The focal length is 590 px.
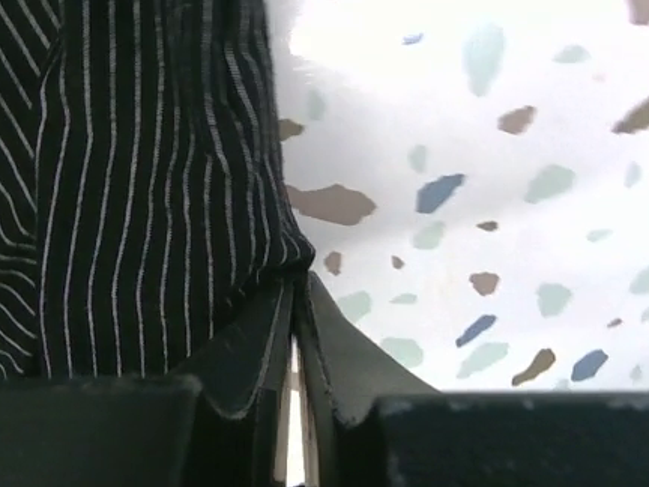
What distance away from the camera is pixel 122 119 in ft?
0.442

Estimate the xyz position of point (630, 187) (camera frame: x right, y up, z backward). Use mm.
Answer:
(94, 17, -184)

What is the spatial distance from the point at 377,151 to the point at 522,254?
64mm

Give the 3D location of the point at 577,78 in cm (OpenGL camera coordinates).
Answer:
(6.9, 4.5, -16.1)

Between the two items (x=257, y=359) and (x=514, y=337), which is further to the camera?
(x=514, y=337)

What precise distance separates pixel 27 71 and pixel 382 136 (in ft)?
0.291

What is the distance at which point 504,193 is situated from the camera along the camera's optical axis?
177 millimetres

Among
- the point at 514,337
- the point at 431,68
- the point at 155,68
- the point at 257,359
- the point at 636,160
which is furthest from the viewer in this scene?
the point at 514,337

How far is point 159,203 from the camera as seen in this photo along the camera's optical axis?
0.145 metres

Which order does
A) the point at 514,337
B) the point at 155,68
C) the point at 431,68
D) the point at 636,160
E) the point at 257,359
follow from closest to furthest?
the point at 257,359 < the point at 155,68 < the point at 431,68 < the point at 636,160 < the point at 514,337

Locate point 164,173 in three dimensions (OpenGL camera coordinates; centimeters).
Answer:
(-3.9, 1.7, -14.2)

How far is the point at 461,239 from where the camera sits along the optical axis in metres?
0.183

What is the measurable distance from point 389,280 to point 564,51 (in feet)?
0.268

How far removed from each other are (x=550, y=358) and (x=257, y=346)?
15.8 centimetres

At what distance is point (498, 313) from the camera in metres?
0.204

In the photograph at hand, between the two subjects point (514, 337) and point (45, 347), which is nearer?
point (45, 347)

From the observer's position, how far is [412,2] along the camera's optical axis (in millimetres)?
141

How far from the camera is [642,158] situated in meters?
0.179

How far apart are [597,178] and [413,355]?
8.2 cm

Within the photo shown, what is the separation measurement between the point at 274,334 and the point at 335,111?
0.073 meters

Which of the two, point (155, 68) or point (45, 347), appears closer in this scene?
point (155, 68)

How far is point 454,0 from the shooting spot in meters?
0.143

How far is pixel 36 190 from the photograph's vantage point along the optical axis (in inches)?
5.55
